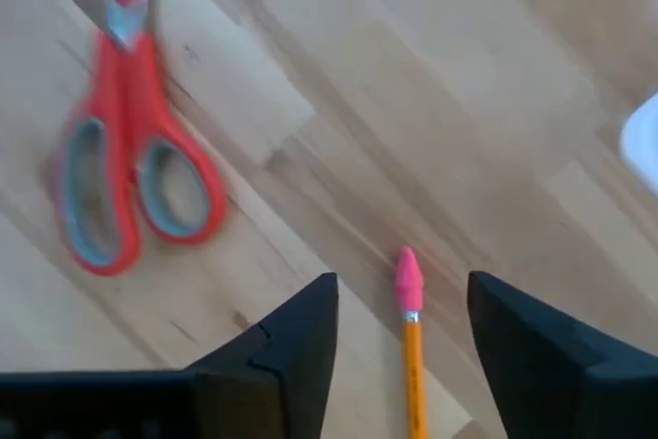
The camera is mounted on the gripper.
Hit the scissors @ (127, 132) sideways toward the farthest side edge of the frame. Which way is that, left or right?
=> right
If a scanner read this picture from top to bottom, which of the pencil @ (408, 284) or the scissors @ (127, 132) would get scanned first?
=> the scissors
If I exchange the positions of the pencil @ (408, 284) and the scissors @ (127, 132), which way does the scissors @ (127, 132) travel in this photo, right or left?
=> right
